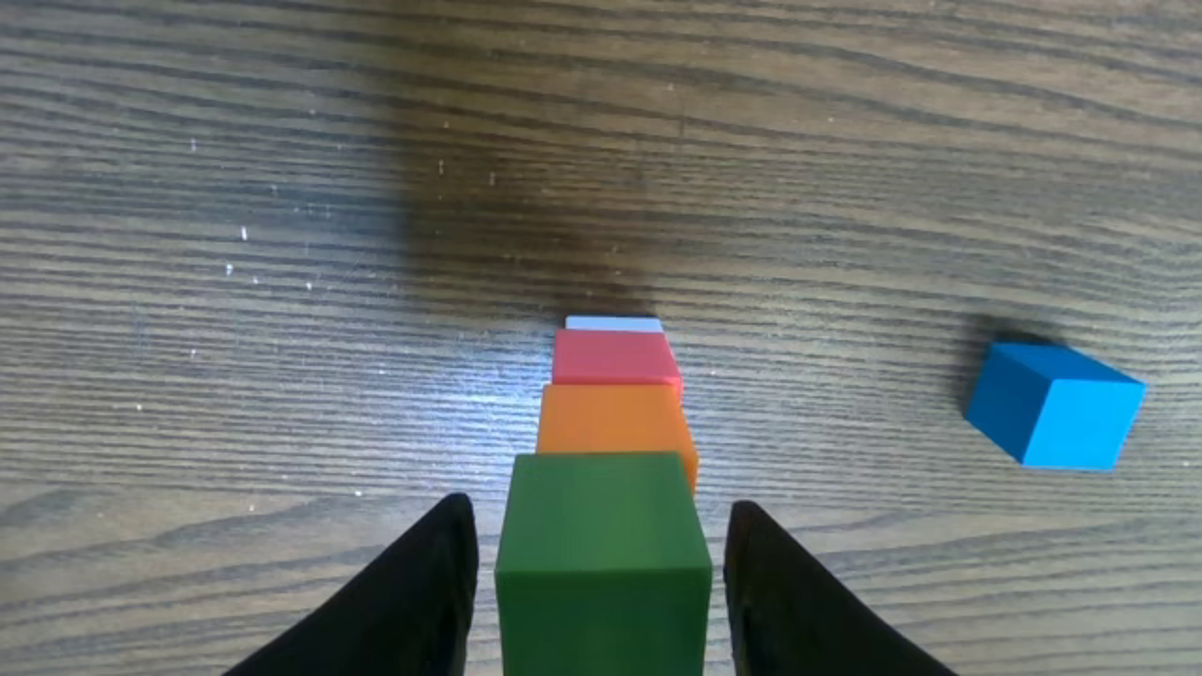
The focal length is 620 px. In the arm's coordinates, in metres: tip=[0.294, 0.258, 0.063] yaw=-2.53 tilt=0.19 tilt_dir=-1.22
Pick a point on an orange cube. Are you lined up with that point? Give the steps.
Orange cube: pixel (611, 417)
Where the gripper would land: (599, 533)
Offset right in the image ≈ 0.002 m
Offset up in the image ≈ 0.015 m
Image right, in the arm's axes = (cos(yaw), sin(yaw)) = (cos(-2.53), sin(-2.53)) = (-0.819, -0.574)
Image up, in the arm's axes = (-sin(yaw), cos(yaw)) = (0.574, -0.819)
Move = offset right × image right + offset up × image up = 0.002 × (-0.819, -0.574) + 0.015 × (0.574, -0.819) = (0.007, -0.013) m
New position = tip + move = (0.294, 0.258) + (0.007, -0.013) = (0.301, 0.245) m
Length of the move = √(0.007² + (-0.013)²) = 0.015 m
Lined up (within 0.02 m)? 0.015 < 0.02, so yes
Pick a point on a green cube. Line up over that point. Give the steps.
Green cube: pixel (601, 545)
Where the gripper would land: (599, 533)
Offset right in the image ≈ -0.001 m
Offset up in the image ≈ 0.013 m
Image right, in the arm's axes = (cos(yaw), sin(yaw)) = (cos(-2.53), sin(-2.53)) = (-0.819, -0.574)
Image up, in the arm's axes = (-sin(yaw), cos(yaw)) = (0.574, -0.819)
Move = offset right × image right + offset up × image up = -0.001 × (-0.819, -0.574) + 0.013 × (0.574, -0.819) = (0.008, -0.010) m
New position = tip + move = (0.294, 0.258) + (0.008, -0.010) = (0.302, 0.248) m
Length of the move = √(0.008² + (-0.010)²) = 0.013 m
Lined up already (within 0.02 m)? 0.013 < 0.02, so yes
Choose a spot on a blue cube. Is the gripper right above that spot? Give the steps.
Blue cube: pixel (1050, 399)
Where the gripper would land: (599, 533)
Offset right in the image ≈ 0.117 m
Offset up in the image ≈ 0.001 m
Image right, in the arm's axes = (cos(yaw), sin(yaw)) = (cos(-2.53), sin(-2.53)) = (-0.819, -0.574)
Image up, in the arm's axes = (-sin(yaw), cos(yaw)) = (0.574, -0.819)
Move = offset right × image right + offset up × image up = 0.117 × (-0.819, -0.574) + 0.001 × (0.574, -0.819) = (-0.095, -0.068) m
New position = tip + move = (0.294, 0.258) + (-0.095, -0.068) = (0.199, 0.190) m
Length of the move = √((-0.095)² + (-0.068)²) = 0.117 m
Lined up (within 0.02 m)? 0.117 ≥ 0.02, so no
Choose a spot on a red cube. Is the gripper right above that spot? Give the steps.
Red cube: pixel (613, 353)
Where the gripper would land: (599, 533)
Offset right in the image ≈ 0.004 m
Offset up in the image ≈ 0.018 m
Image right, in the arm's axes = (cos(yaw), sin(yaw)) = (cos(-2.53), sin(-2.53)) = (-0.819, -0.574)
Image up, in the arm's axes = (-sin(yaw), cos(yaw)) = (0.574, -0.819)
Move = offset right × image right + offset up × image up = 0.004 × (-0.819, -0.574) + 0.018 × (0.574, -0.819) = (0.007, -0.017) m
New position = tip + move = (0.294, 0.258) + (0.007, -0.017) = (0.301, 0.241) m
Length of the move = √(0.007² + (-0.017)²) = 0.018 m
Lined up (within 0.02 m)? 0.018 < 0.02, so yes
